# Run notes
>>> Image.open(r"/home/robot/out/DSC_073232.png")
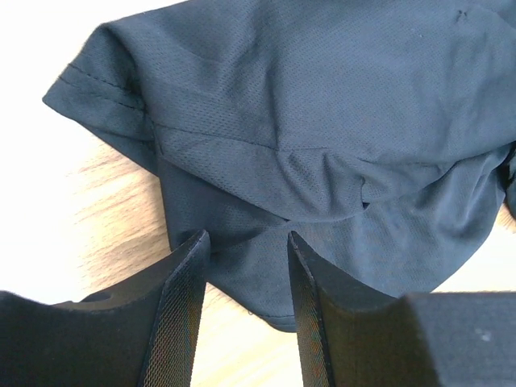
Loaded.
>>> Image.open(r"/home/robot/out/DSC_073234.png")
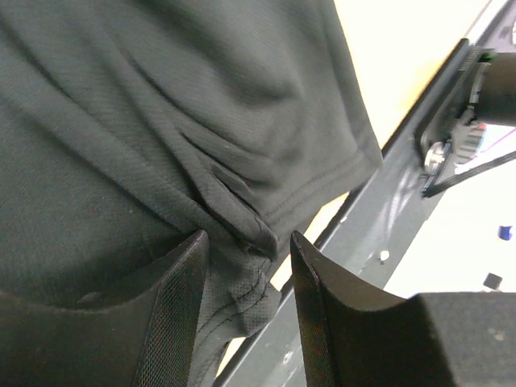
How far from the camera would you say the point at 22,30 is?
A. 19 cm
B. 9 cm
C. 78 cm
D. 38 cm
B
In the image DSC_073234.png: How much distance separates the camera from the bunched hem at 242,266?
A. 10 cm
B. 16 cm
B
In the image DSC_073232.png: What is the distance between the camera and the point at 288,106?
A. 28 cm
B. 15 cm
B
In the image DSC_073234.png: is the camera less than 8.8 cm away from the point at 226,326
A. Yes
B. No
B
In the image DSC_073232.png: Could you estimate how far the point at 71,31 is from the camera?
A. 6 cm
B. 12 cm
B
